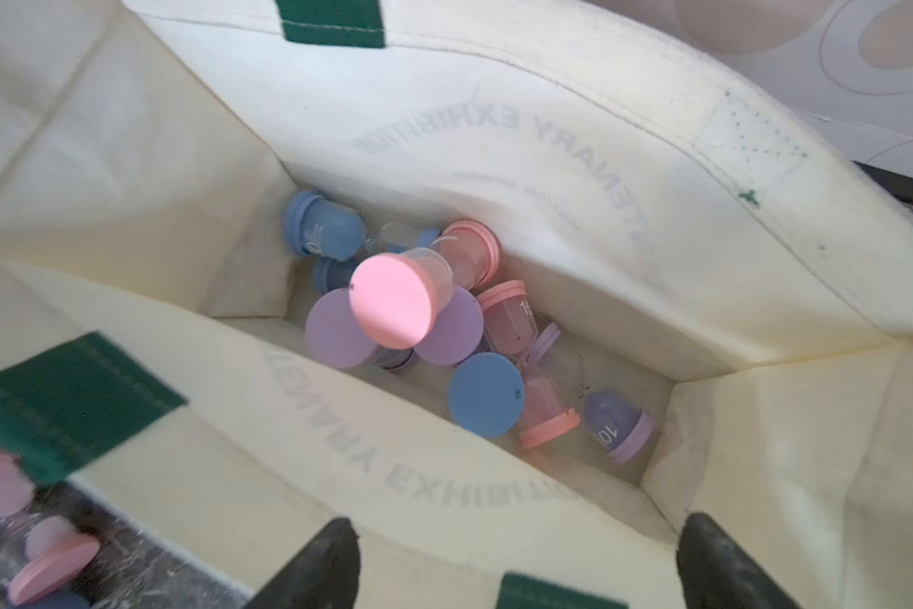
1. From this vantage point, how far off is the bagged hourglass at (x=392, y=300)?
Approximately 192 mm
2. In the wrist cam view, is the bagged hourglass at (x=392, y=300) up or down from where the gripper points, and by how much?
Up 3 mm
3. Would the gripper have to move left or right to meet the bagged hourglass at (x=392, y=300)?
Left
